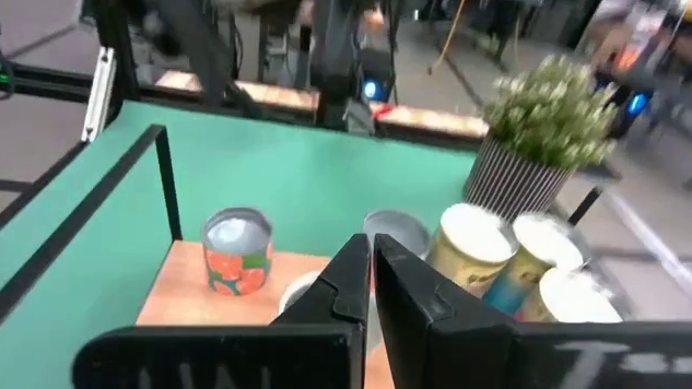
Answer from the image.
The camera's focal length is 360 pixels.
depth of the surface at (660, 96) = 3.04 metres.
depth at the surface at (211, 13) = 0.22 metres.
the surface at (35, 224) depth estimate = 0.40 metres.
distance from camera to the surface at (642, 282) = 1.55 metres.
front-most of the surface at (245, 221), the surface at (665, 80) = The surface at (245, 221).
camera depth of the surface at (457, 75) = 3.55 metres.
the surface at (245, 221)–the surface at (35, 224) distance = 0.26 metres.
